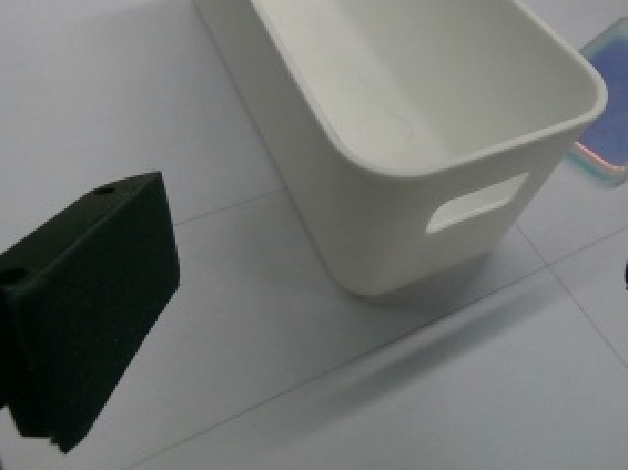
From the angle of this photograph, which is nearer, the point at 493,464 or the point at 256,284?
the point at 493,464

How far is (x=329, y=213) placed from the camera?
0.17 meters

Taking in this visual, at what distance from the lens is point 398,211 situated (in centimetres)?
14.4

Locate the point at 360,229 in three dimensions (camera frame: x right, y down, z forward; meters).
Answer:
(0.016, -0.002, 0.158)

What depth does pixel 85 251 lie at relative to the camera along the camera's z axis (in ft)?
0.23

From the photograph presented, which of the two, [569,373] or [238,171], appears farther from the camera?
[238,171]

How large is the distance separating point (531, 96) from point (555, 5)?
21.3cm

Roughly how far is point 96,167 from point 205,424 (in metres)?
0.14

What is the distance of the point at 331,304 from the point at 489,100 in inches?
4.50

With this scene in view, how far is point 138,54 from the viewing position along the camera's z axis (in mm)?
300

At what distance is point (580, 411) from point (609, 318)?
0.05m

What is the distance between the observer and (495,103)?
7.97 inches

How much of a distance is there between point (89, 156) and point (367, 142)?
0.467 feet

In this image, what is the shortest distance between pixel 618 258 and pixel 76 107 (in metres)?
0.29

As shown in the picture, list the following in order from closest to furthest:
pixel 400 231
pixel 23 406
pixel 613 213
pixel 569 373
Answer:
1. pixel 23 406
2. pixel 400 231
3. pixel 569 373
4. pixel 613 213

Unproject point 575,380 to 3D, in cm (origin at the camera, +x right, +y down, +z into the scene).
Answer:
(11.0, 6.2, 19.1)

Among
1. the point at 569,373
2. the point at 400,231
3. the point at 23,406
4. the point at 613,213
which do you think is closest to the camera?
the point at 23,406

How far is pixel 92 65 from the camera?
11.61 inches

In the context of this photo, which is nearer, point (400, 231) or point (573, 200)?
point (400, 231)

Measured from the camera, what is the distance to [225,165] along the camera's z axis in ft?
0.83

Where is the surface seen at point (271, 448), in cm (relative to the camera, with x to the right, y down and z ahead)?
(-1.5, 7.9, 18.2)

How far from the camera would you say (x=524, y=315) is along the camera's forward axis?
207 mm

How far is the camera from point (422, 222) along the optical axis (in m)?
0.16
